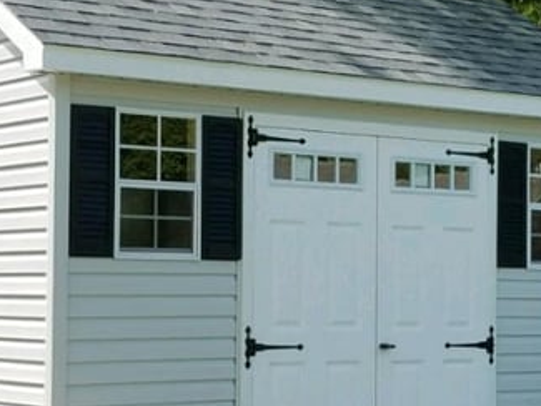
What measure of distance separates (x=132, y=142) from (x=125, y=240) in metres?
0.54

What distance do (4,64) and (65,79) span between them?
0.64 m

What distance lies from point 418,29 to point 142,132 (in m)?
2.96

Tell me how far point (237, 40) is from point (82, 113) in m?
1.24

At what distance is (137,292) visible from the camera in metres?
8.51

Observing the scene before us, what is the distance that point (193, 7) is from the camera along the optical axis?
9.55 m

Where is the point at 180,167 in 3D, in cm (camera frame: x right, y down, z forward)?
(-50, -20, 875)

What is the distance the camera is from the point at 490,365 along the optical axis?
10.1m

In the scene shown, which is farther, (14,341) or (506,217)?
(506,217)

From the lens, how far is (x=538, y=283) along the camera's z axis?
10.4 meters

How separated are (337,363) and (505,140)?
2.00 meters

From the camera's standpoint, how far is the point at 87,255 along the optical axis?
830 centimetres

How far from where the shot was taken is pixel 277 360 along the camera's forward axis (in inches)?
357

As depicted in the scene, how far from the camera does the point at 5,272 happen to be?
8659mm

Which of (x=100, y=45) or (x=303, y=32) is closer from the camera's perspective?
(x=100, y=45)

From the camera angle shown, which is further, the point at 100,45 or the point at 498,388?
the point at 498,388

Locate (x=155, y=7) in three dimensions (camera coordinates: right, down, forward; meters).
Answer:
(-0.68, -1.16, 9.30)

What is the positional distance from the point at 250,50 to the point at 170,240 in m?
1.22

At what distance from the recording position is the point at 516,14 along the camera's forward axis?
1231cm

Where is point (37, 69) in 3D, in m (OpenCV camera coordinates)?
(-1.20, -0.69, 8.07)

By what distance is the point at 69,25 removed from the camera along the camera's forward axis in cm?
841
